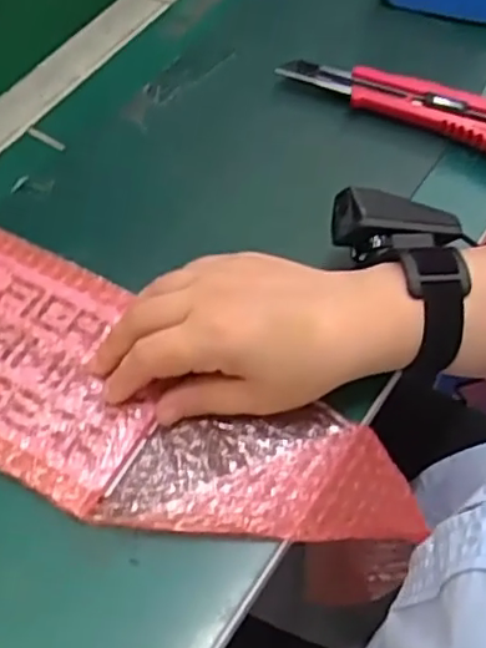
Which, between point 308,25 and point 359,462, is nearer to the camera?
point 359,462

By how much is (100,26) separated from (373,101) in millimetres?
221

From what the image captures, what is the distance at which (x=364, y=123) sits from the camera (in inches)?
20.06

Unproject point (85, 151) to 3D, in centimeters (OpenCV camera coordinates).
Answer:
(-10.7, -11.7, 51.5)

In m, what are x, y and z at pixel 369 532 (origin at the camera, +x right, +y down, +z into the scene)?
(0.066, 0.110, 0.393)

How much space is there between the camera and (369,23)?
576 millimetres

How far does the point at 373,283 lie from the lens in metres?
0.39

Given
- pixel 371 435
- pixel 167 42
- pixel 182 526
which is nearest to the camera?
pixel 182 526

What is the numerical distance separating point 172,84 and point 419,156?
0.18 meters

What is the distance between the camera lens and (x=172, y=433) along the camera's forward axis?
397 millimetres

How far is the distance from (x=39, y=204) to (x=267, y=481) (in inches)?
9.66

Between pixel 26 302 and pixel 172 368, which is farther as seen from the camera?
pixel 26 302

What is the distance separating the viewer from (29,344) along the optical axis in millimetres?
420

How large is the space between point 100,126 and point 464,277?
10.87 inches

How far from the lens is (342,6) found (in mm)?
583

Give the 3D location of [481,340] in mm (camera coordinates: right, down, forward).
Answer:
(121, 9, 381)

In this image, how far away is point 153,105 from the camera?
0.54 meters

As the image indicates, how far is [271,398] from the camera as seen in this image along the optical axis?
373 millimetres

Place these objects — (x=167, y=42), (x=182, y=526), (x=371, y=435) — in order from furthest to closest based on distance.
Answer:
(x=167, y=42) > (x=371, y=435) > (x=182, y=526)

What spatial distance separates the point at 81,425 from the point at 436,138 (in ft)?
0.96

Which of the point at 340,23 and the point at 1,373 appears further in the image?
the point at 340,23

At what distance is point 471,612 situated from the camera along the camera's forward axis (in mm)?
259

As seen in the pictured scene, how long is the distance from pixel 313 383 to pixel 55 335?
0.15 metres
